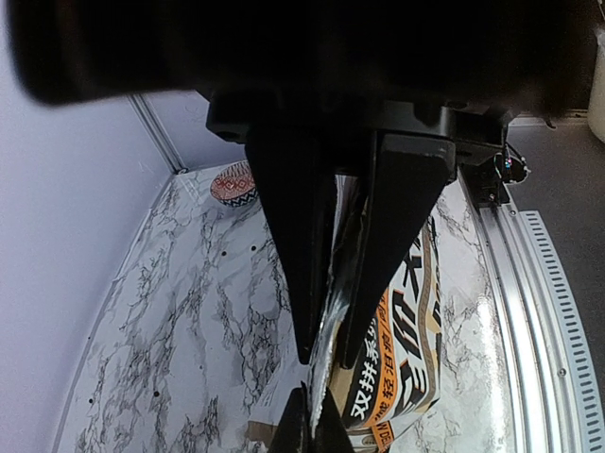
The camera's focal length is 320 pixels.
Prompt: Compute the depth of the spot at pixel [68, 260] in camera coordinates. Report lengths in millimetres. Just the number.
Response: 518

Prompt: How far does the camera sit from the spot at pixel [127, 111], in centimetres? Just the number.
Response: 70.1

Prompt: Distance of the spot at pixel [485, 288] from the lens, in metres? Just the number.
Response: 0.396

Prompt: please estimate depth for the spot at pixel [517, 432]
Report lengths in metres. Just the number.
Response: 0.262

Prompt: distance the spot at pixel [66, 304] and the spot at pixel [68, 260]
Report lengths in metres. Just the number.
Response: 0.090

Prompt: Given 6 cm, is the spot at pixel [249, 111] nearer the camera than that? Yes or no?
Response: No.

